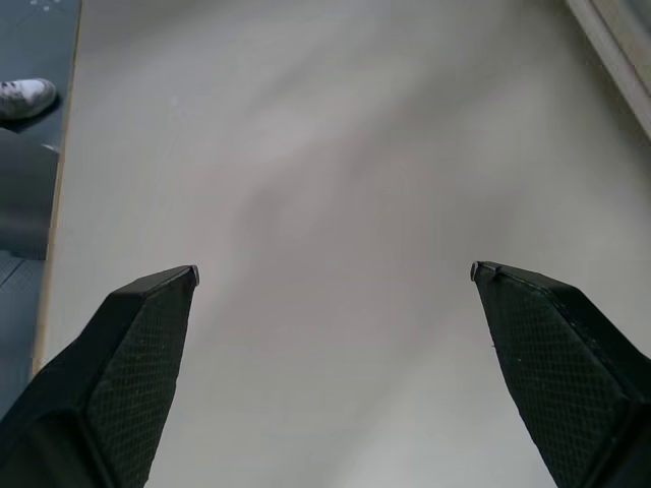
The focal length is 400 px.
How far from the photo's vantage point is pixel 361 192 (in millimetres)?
183

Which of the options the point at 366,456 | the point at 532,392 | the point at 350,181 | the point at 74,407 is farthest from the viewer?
the point at 350,181

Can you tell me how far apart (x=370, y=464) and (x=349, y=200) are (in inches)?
4.12

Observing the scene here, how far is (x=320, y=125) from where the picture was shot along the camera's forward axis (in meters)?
0.198

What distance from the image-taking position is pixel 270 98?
0.204 m

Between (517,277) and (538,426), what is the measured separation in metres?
0.029

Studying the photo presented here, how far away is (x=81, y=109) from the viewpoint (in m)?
0.202

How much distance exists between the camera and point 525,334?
0.080 m

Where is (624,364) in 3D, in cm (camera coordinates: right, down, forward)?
(4.6, 1.8, 6.0)

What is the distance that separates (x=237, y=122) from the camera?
0.198 metres

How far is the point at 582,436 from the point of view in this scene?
63mm

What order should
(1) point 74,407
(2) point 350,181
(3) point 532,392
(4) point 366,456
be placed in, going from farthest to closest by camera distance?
(2) point 350,181 → (4) point 366,456 → (3) point 532,392 → (1) point 74,407

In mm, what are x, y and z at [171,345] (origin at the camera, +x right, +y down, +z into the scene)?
(-31, 21, 85)

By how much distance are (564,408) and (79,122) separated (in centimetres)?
22.6

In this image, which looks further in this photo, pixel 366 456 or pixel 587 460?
pixel 366 456

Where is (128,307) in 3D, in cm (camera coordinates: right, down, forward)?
(-3.3, 1.1, 7.0)

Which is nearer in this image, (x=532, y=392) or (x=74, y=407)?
(x=74, y=407)

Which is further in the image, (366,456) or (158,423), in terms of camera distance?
(366,456)

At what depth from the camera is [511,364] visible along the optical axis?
86 mm

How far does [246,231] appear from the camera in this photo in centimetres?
17.3

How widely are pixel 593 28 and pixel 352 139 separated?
0.384 ft

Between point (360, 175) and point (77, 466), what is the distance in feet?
0.507

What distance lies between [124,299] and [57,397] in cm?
2.1
